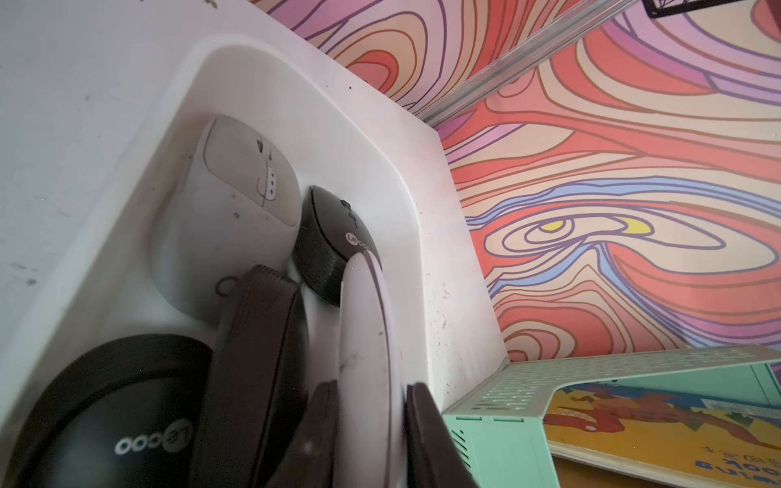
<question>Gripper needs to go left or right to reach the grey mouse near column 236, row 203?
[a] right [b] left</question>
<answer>[b]</answer>
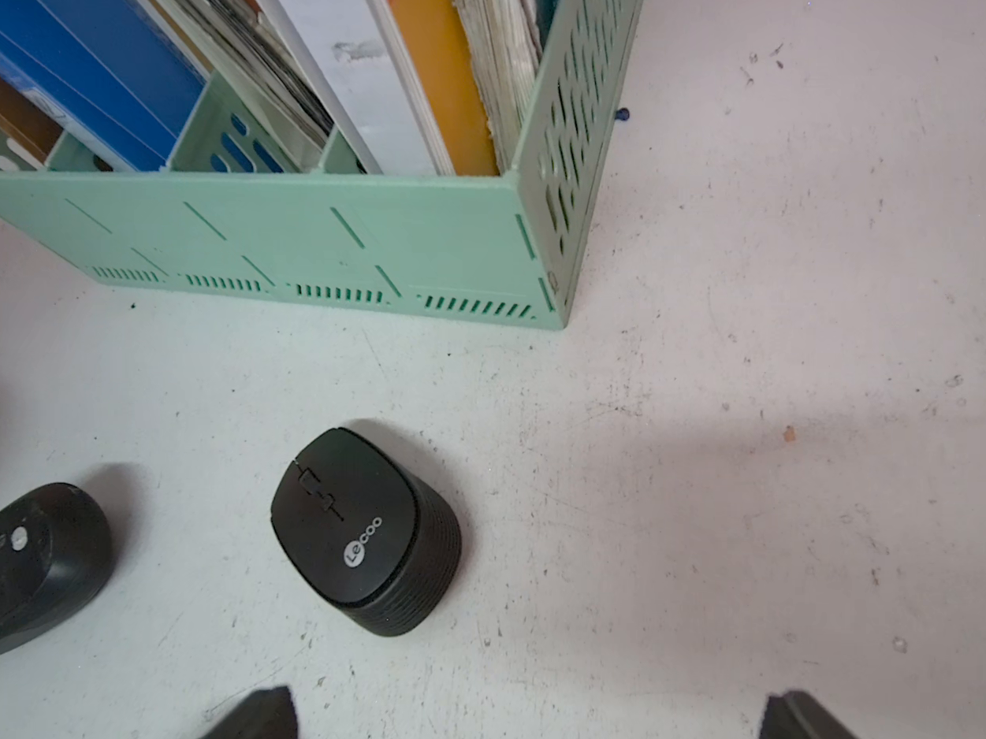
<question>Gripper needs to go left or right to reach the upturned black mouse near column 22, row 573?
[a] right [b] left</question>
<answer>[b]</answer>
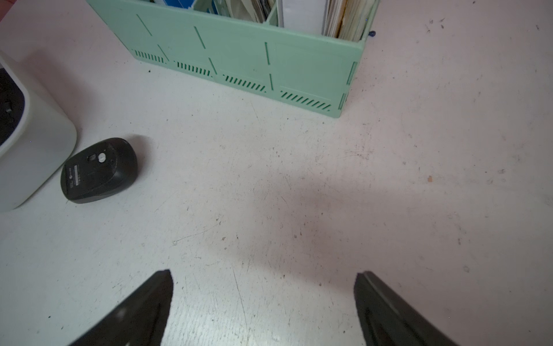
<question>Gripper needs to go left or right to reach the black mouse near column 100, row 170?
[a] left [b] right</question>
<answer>[a]</answer>
